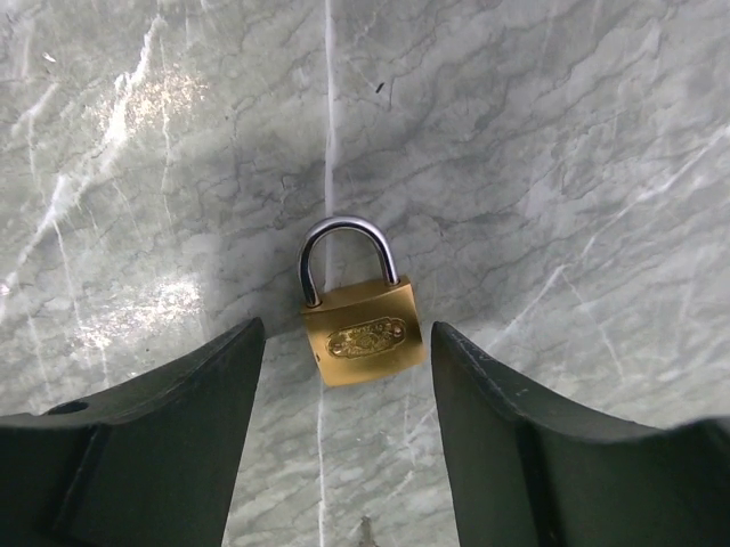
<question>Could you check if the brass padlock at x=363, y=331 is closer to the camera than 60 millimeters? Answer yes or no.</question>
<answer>No.</answer>
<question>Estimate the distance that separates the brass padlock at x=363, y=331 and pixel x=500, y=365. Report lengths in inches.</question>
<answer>It's about 2.1 inches.</answer>
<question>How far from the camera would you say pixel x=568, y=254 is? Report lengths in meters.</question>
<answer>Maybe 0.158 meters.</answer>
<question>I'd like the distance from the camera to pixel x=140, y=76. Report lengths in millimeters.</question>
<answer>Around 117 millimeters.</answer>
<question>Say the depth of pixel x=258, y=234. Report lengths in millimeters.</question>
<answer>Close to 139 millimeters.</answer>
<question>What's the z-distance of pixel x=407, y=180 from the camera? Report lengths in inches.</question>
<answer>It's roughly 5.5 inches from the lens.</answer>
